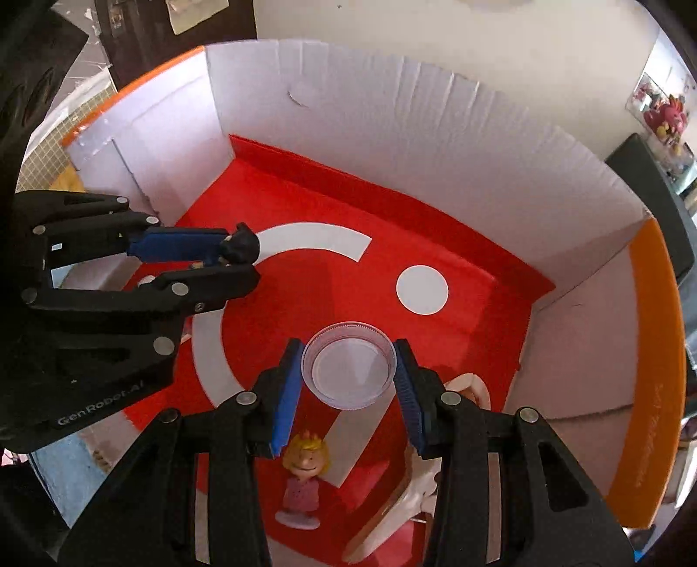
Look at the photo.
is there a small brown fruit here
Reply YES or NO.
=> NO
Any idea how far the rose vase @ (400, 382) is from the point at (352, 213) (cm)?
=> Rose vase not found
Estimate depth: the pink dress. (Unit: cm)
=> 10.3
